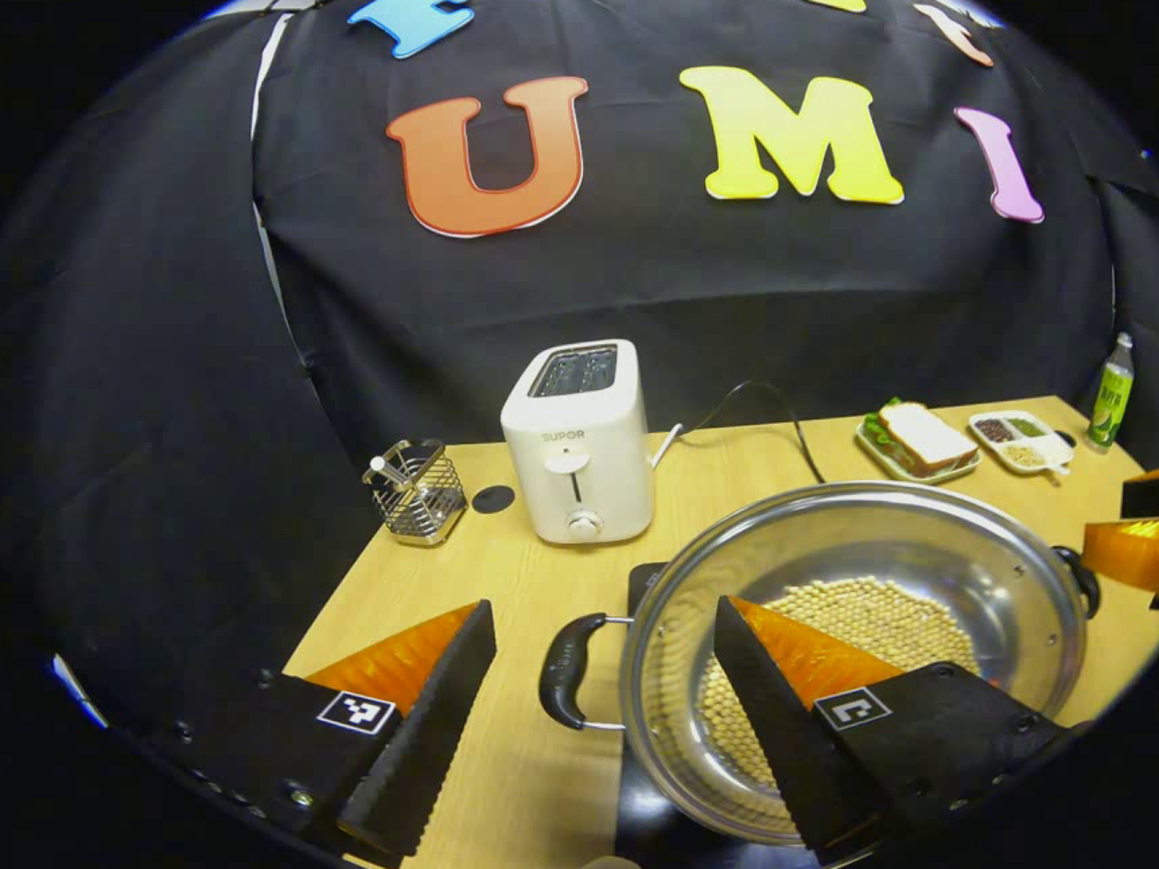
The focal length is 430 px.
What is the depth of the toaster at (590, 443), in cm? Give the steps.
Actual span ~ 11.0 cm
Edge pixels: (511, 453), (647, 436)
Span in the image = sqrt((647 - 511)**2 + (453 - 436)**2) = 137 px
Depth = focal length * actual span / span in the image = 430 * 11.0 / 137 = 34.5 cm
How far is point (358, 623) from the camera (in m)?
0.292
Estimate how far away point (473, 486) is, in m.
0.490
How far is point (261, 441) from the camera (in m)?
0.456
